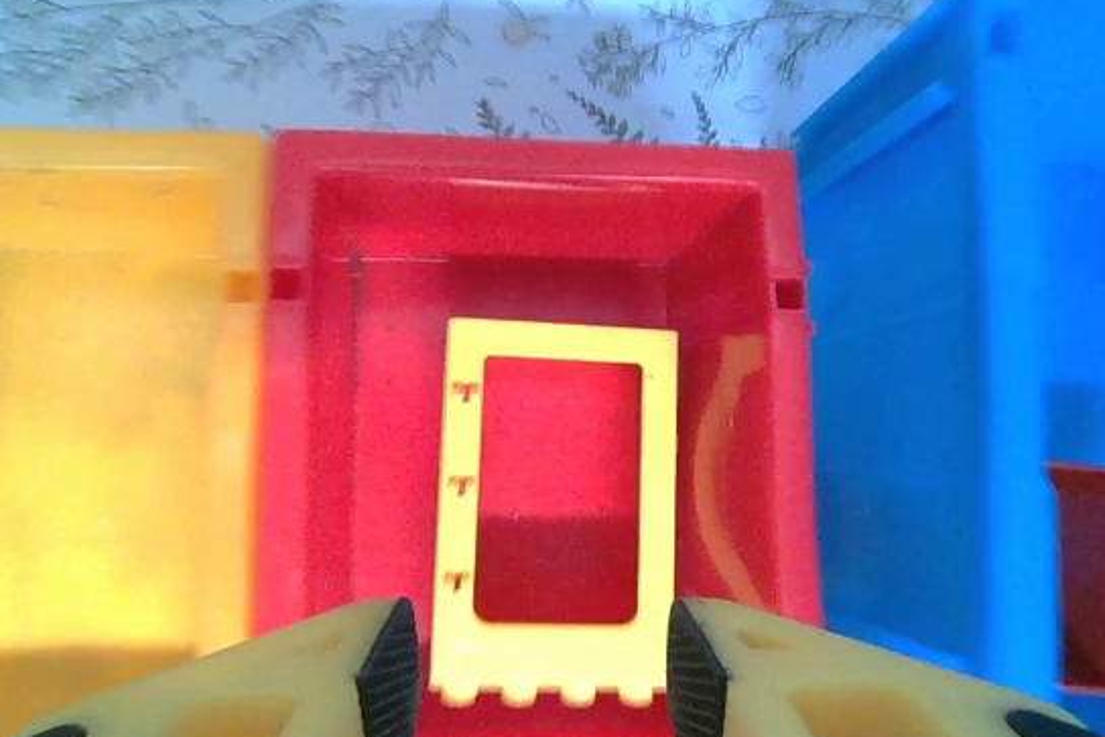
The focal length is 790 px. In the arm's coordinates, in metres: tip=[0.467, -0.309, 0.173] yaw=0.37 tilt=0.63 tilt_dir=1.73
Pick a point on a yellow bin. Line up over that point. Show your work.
Yellow bin: at (53, 366)
Going straight down, the gripper lands at: (475, 549)
Error right in the picture ≈ -0.122 m
Error up in the picture ≈ 0.053 m
Picture right, in the arm's axes = (cos(yaw), sin(yaw)) = (cos(0.37), sin(0.37)) = (0.932, 0.362)
Picture up, in the arm's axes = (-sin(yaw), cos(yaw)) = (-0.362, 0.932)
Move = error right * picture right + error up * picture up = -0.122 * (0.932, 0.362) + 0.053 * (-0.362, 0.932) = (-0.133, 0.005) m
Goal = tip + move = (0.467, -0.309) + (-0.133, 0.005) = (0.334, -0.304) m
Length of the move = sqrt((-0.133)^2 + 0.005^2) = 0.133 m
Already lined up (within 0.02 m)? 0.133 >= 0.02, so no
